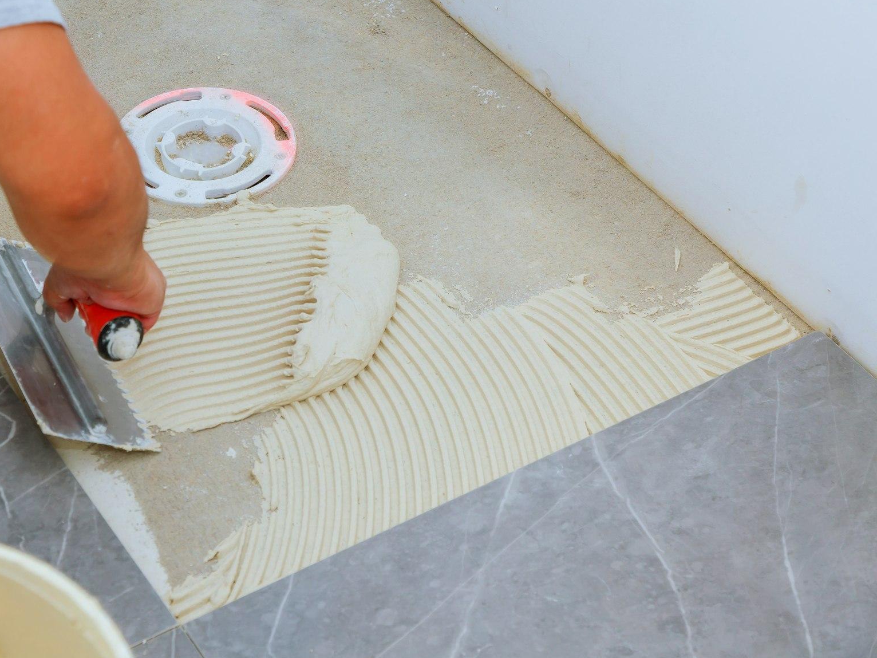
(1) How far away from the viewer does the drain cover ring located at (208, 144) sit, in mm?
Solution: ~1629 mm
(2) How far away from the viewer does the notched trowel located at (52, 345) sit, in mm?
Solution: ~1338 mm
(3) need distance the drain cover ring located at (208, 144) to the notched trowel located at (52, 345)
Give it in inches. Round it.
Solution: ~15 in
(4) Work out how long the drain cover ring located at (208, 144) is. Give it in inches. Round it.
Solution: ~7 in
